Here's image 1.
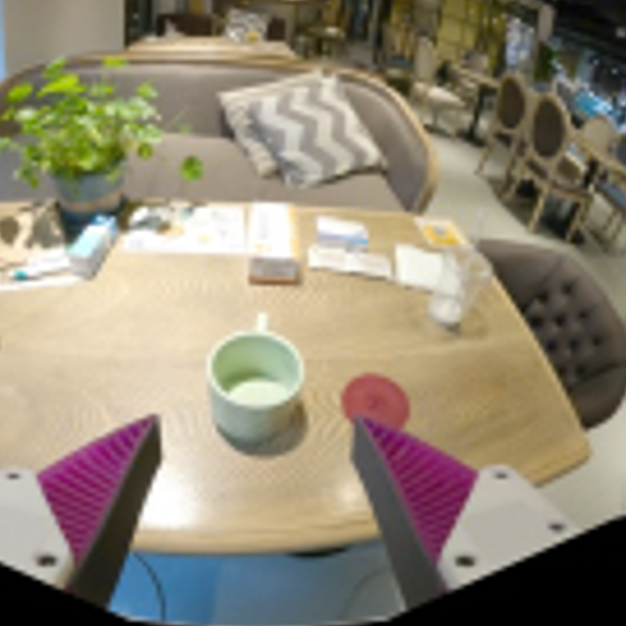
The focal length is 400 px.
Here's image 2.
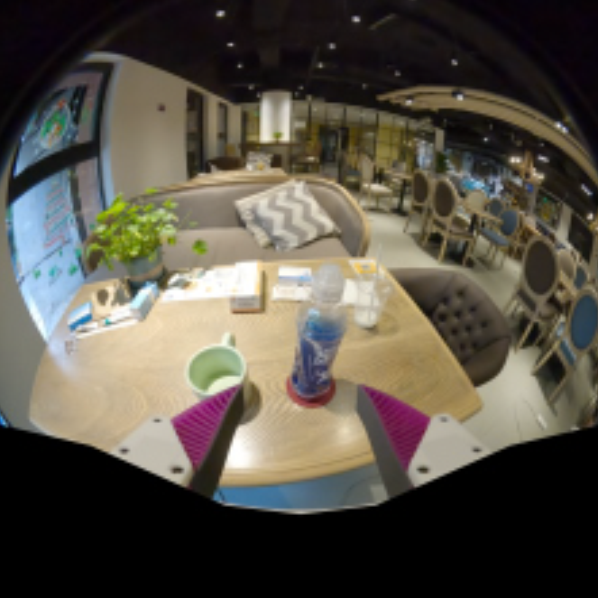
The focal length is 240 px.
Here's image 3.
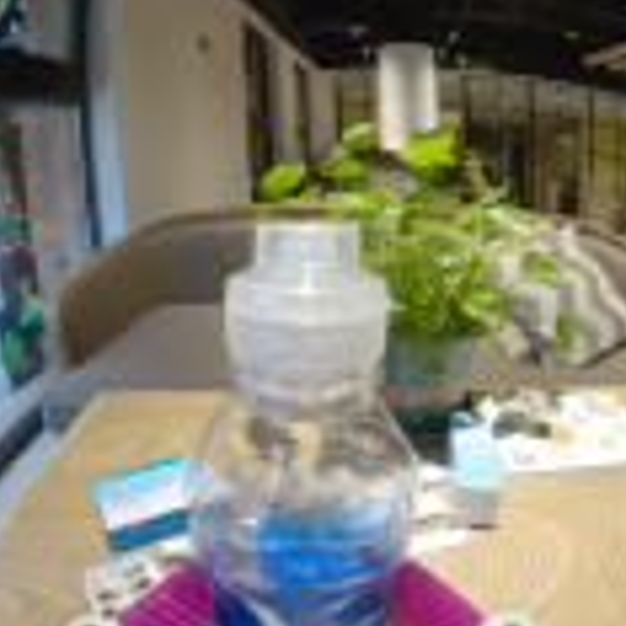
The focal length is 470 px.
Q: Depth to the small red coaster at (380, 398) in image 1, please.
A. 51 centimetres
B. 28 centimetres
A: A
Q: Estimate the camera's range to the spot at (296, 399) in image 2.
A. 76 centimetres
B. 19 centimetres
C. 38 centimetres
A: C
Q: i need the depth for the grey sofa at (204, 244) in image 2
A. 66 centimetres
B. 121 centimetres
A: A
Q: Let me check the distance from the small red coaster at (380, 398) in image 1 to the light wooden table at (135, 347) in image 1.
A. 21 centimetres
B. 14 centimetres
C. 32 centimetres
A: C
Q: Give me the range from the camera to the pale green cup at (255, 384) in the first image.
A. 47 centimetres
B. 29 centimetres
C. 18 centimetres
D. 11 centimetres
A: A
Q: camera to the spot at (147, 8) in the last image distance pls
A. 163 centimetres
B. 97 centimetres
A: A
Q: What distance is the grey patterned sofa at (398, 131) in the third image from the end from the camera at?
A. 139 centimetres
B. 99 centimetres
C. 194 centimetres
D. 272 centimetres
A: A
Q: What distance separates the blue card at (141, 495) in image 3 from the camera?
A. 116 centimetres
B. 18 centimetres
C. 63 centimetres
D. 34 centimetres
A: D
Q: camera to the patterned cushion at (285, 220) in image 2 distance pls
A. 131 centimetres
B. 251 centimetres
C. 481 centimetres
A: A
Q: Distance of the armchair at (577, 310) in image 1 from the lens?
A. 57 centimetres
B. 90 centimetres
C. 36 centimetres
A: B
